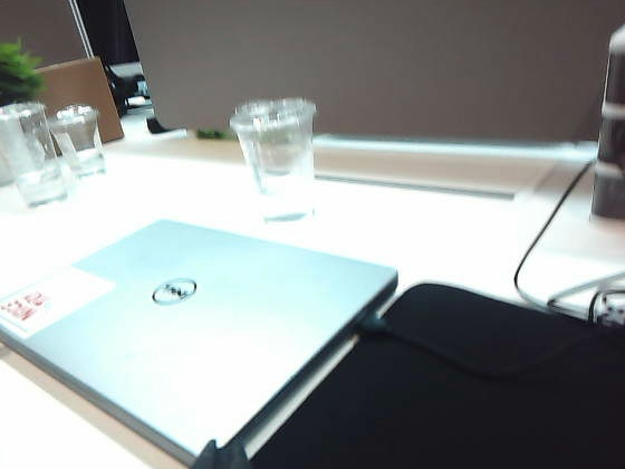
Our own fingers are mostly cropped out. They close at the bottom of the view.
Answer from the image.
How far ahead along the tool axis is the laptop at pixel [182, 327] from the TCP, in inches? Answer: ~9.7 in
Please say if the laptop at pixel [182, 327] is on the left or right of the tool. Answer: left
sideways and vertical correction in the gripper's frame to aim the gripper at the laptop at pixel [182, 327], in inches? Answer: left: 2.7 in, down: 6.6 in
